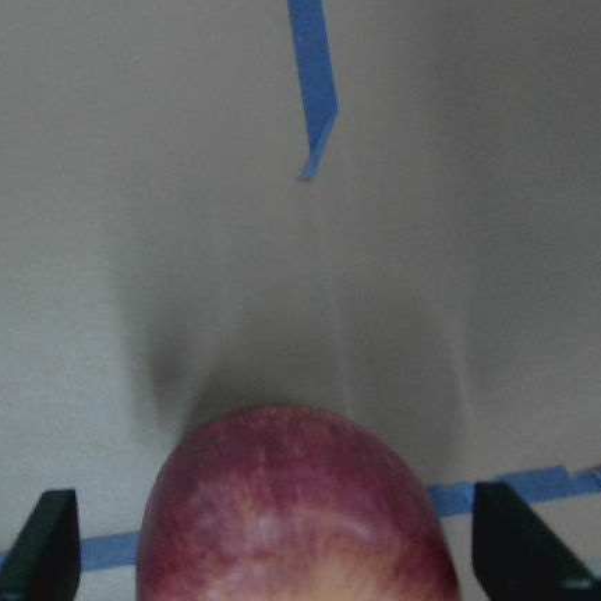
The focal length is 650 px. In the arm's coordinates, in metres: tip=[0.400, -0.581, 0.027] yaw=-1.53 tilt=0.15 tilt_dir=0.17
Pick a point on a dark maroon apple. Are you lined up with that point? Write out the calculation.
Dark maroon apple: pixel (280, 502)
Where the gripper would land: (271, 501)
Error right in the image ~ 0.001 m
Error up in the image ~ 0.008 m
Image right, in the arm's axes = (cos(yaw), sin(yaw)) = (cos(-1.53), sin(-1.53)) = (0.041, -0.999)
Image up, in the arm's axes = (-sin(yaw), cos(yaw)) = (0.999, 0.041)
Move = error right * image right + error up * image up = 0.001 * (0.041, -0.999) + 0.008 * (0.999, 0.041) = (0.008, -0.001) m
Goal = tip + move = (0.400, -0.581) + (0.008, -0.001) = (0.408, -0.582) m
Length of the move = sqrt(0.008**2 + (-0.001)**2) = 0.008 m
Lined up (within 0.02 m)? 0.008 < 0.02, so yes
